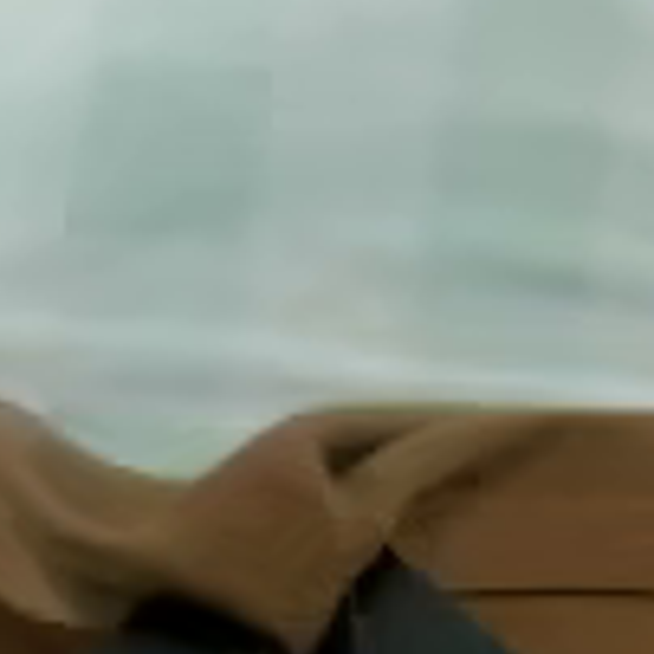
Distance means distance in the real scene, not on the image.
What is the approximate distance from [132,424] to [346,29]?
95mm

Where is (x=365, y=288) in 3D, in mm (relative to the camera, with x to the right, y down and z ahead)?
(8, -8, 332)

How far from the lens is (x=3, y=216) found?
0.320m

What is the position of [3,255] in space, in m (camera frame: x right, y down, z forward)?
(-0.066, -0.015, 0.319)

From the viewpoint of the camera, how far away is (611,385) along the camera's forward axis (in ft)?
1.120

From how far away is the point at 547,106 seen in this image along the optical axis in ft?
1.117

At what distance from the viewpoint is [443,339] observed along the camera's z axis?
334 mm

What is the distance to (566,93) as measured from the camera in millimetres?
341

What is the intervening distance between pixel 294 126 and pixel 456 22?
0.140 feet

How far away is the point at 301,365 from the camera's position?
0.329 m

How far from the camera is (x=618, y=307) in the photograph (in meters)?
0.342

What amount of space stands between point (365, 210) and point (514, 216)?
0.033 metres

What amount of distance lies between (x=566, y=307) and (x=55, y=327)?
0.110m

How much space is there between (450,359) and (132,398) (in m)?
0.068

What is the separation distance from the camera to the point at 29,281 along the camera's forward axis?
0.320m

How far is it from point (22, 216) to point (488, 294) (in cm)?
10.0

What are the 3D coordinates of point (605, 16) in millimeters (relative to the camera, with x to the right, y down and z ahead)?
(61, -69, 343)

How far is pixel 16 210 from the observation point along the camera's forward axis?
320mm
